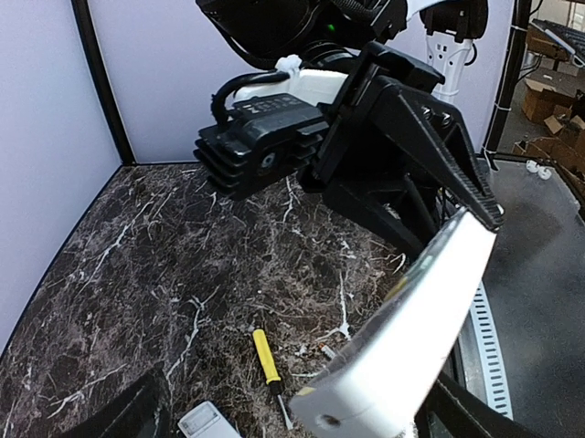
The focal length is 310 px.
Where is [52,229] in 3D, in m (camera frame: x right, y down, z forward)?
(-0.521, 0.021, 0.571)

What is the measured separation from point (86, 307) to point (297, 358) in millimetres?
376

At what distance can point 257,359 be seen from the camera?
0.398 m

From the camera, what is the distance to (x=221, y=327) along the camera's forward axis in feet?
1.431

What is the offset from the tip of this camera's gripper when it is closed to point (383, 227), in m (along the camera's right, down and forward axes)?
(0.048, -0.050, 0.064)

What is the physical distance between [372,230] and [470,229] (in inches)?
2.25

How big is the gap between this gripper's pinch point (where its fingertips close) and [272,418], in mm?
310

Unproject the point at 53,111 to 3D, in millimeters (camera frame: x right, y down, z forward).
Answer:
(-523, -245, 547)

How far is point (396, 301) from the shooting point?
0.282 feet

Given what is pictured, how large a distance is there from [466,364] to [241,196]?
413mm

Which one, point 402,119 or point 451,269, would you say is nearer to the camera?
point 451,269

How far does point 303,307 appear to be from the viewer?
453mm

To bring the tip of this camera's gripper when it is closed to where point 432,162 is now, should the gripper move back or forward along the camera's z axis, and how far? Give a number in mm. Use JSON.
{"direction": "forward", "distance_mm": 34}

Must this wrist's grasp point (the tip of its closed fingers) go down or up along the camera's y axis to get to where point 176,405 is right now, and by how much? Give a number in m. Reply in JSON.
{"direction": "down", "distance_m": 0.192}

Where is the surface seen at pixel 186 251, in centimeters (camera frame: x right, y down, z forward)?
(-17.7, 5.7, 54.8)

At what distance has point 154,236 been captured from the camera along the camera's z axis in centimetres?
58.1

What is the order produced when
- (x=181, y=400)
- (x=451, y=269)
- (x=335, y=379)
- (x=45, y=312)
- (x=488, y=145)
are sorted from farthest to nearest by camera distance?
1. (x=488, y=145)
2. (x=45, y=312)
3. (x=181, y=400)
4. (x=451, y=269)
5. (x=335, y=379)

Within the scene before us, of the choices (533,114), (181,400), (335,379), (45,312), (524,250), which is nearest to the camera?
(335,379)

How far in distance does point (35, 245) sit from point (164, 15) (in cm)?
58.3

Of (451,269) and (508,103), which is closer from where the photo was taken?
(451,269)

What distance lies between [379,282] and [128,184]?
0.625 meters

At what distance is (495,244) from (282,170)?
1.803 feet

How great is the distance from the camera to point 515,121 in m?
2.516

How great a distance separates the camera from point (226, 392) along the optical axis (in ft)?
1.189

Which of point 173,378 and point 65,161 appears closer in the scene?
point 173,378

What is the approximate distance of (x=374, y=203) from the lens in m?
0.163

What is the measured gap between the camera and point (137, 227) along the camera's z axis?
1.978 feet
